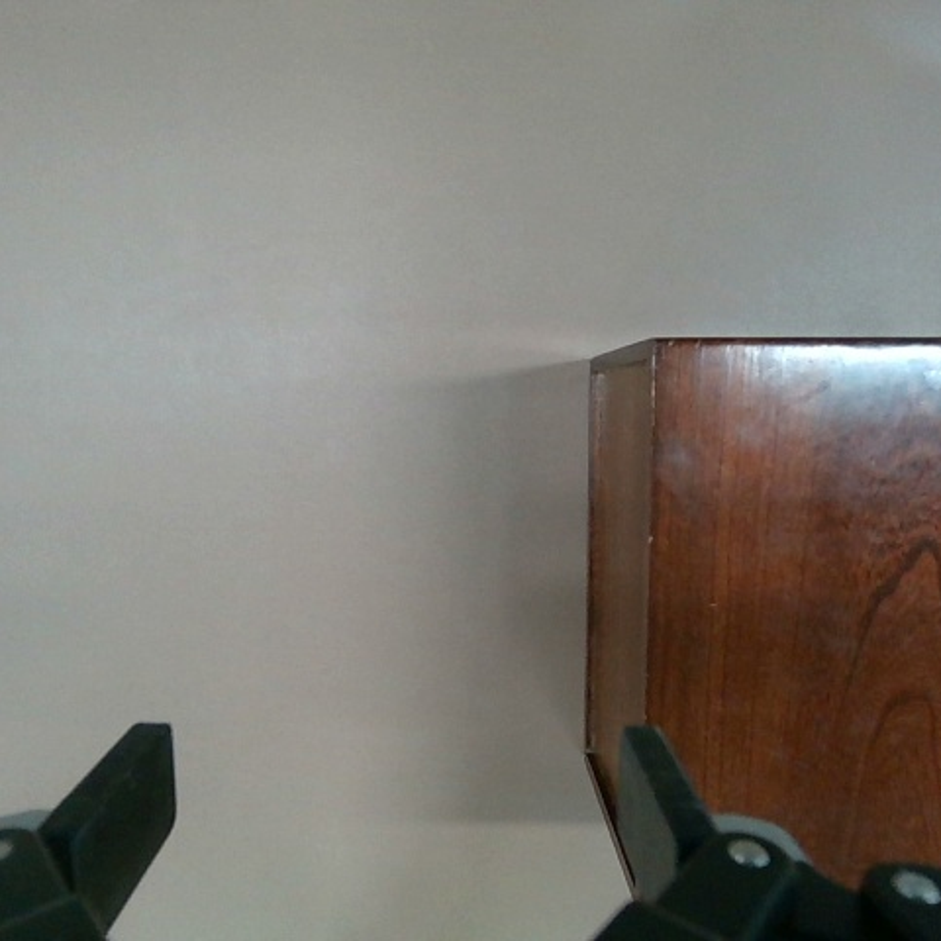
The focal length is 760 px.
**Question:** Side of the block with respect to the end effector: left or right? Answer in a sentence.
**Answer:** In this image, the block sits on the gripper's right.

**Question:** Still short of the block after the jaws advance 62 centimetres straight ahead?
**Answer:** No.

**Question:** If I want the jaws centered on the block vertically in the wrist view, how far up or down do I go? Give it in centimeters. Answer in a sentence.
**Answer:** In the end effector frame, the vertical misalignment between the approach axis and the block is 1.7 centimetres up.

